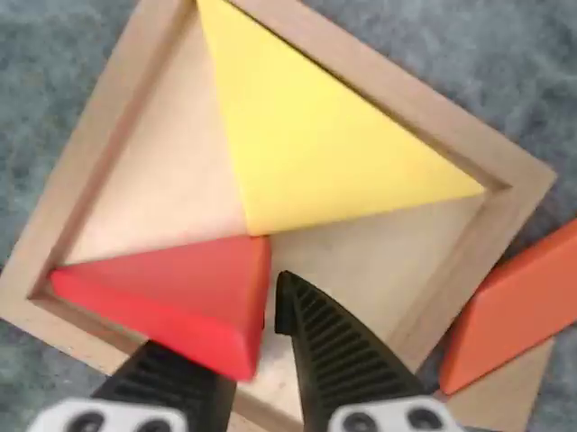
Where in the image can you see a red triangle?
(172, 288)

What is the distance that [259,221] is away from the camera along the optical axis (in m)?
0.116

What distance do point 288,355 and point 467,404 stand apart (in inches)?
2.29

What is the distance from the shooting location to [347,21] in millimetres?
117

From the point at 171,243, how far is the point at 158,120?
0.036 metres

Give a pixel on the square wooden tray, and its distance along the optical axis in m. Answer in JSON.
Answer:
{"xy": [107, 134], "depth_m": 0.112}

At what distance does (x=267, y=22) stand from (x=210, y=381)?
88 mm

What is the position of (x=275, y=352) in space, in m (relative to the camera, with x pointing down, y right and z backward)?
(0.045, -0.003, -0.131)

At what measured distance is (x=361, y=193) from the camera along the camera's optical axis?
114mm

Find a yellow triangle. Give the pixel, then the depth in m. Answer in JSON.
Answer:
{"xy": [315, 134], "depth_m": 0.111}

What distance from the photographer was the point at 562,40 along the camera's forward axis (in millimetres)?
117

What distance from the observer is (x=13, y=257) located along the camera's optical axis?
11.9 centimetres

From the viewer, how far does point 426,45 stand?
11.8cm

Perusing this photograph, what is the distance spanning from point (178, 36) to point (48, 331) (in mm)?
94

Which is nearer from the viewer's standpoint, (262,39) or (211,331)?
(211,331)

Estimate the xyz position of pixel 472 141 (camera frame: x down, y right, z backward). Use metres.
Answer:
(-0.019, 0.052, -0.113)

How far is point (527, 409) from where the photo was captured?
12.8 cm

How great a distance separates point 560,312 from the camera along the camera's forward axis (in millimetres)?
124

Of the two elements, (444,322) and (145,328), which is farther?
(444,322)

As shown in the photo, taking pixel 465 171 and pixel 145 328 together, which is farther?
pixel 465 171
